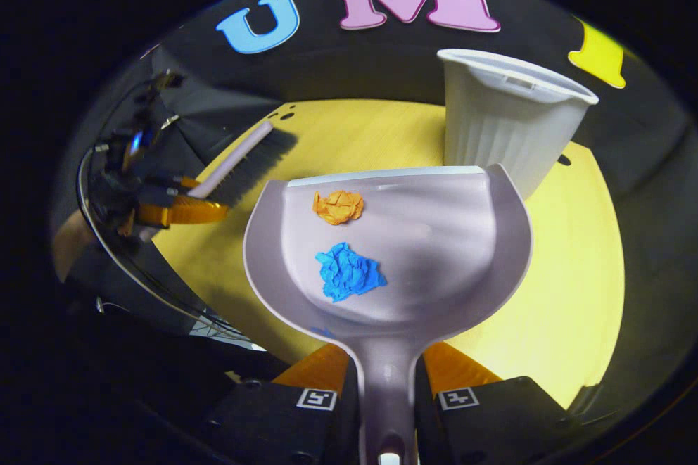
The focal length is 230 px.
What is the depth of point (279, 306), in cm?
12.2
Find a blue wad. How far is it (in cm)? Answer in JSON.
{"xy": [347, 273], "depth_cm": 15.6}
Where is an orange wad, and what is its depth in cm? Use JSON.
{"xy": [338, 206], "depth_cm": 17.3}
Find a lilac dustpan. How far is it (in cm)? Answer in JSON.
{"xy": [423, 259], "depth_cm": 15.8}
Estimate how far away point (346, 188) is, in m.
0.178
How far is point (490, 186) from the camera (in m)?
0.166
